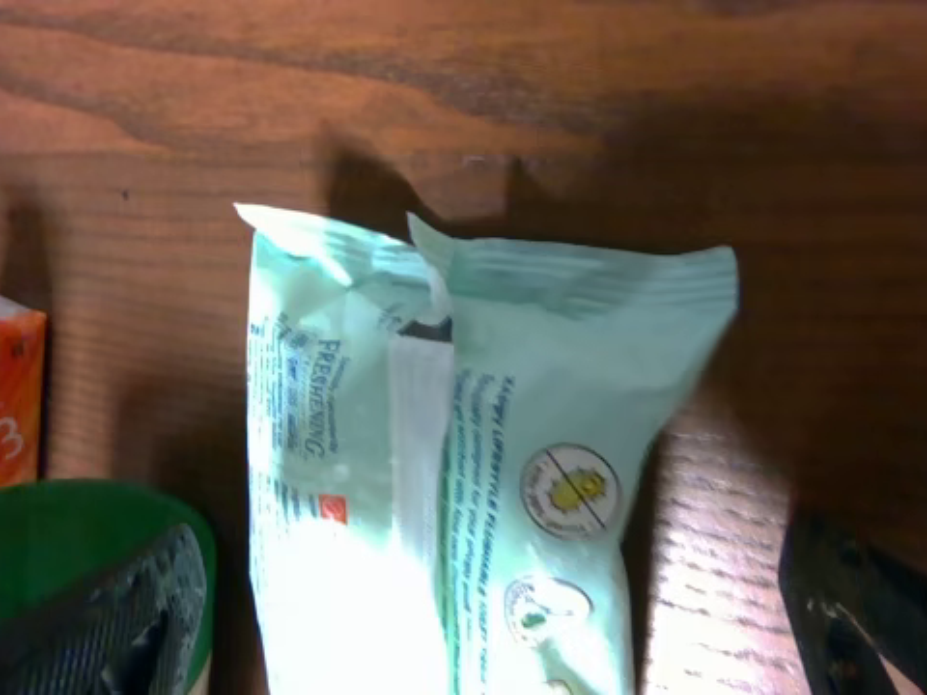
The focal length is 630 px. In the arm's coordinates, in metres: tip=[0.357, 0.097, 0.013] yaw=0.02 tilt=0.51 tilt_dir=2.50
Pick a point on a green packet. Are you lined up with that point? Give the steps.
Green packet: pixel (449, 589)
Going straight down, the gripper lands at: (477, 574)
Offset right in the picture ≈ -0.003 m
Offset up in the picture ≈ -0.003 m
Picture right, in the arm's axes = (cos(yaw), sin(yaw)) = (cos(0.02), sin(0.02)) = (1.000, 0.020)
Picture up, in the arm's axes = (-sin(yaw), cos(yaw)) = (-0.020, 1.000)
Move = offset right · picture right + offset up · picture up = -0.003 · (1.000, 0.020) + (-0.003) · (-0.020, 1.000) = (-0.003, -0.003) m
Goal = tip + move = (0.357, 0.097) + (-0.003, -0.003) = (0.354, 0.094) m
Length of the move = √((-0.003)² + (-0.003)²) = 0.004 m
Lined up (within 0.02 m)? 0.004 < 0.02, so yes
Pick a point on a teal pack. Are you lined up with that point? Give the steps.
Teal pack: pixel (589, 325)
Going straight down, the gripper lands at: (477, 574)
Offset right in the picture ≈ 0.017 m
Offset up in the picture ≈ 0.038 m
Picture right, in the arm's axes = (cos(yaw), sin(yaw)) = (cos(0.02), sin(0.02)) = (1.000, 0.020)
Picture up, in the arm's axes = (-sin(yaw), cos(yaw)) = (-0.020, 1.000)
Move = offset right · picture right + offset up · picture up = 0.017 · (1.000, 0.020) + 0.038 · (-0.020, 1.000) = (0.016, 0.038) m
Goal = tip + move = (0.357, 0.097) + (0.016, 0.038) = (0.373, 0.135) m
Length of the move = √(0.016² + 0.038²) = 0.041 m
Lined up (within 0.02 m)? 0.041 ≥ 0.02, so no
